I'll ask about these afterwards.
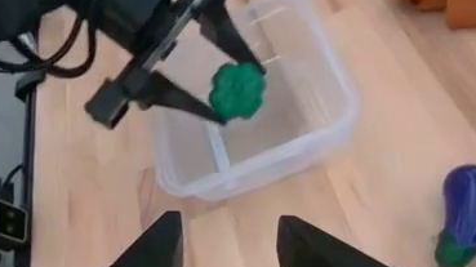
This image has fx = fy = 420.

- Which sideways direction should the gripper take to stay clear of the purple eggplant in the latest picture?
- Left.
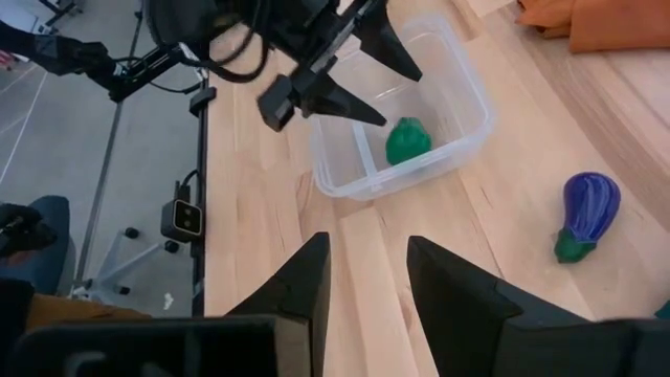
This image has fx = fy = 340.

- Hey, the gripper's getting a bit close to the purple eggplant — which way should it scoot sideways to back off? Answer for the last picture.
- Left.
